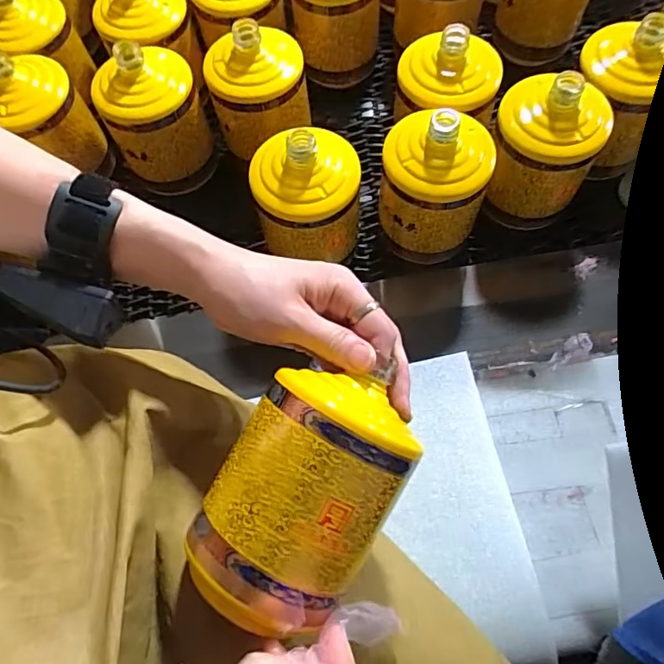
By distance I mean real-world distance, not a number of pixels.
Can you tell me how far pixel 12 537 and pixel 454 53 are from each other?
1.646ft

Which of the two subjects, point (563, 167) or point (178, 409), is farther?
point (563, 167)

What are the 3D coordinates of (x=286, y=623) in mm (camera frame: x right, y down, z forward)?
(-23, 149, 270)

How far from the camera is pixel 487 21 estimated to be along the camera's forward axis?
2.341ft

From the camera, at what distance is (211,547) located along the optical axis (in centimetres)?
27.7

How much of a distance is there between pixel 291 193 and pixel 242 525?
0.28m

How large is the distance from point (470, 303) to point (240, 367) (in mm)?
251

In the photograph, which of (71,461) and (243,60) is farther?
(243,60)

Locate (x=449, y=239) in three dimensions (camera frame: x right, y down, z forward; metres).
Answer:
(0.116, -0.092, 0.523)

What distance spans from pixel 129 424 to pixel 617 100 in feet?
1.73

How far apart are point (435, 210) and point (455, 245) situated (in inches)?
3.13

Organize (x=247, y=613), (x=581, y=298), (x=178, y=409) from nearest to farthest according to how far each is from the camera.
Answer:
(x=247, y=613) < (x=178, y=409) < (x=581, y=298)

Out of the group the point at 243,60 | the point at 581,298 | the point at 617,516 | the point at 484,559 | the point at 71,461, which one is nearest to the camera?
the point at 71,461

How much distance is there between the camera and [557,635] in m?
0.43

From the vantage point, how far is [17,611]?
0.835 feet

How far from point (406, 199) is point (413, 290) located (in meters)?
0.13

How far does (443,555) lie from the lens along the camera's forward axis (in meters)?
0.45

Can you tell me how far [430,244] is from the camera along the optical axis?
52.2 cm

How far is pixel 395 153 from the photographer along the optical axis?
0.47m

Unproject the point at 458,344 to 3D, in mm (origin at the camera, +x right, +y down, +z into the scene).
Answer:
(129, 13, 540)

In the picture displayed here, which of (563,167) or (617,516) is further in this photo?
(563,167)

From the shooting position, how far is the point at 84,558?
28.7cm

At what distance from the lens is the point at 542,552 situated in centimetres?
45.6
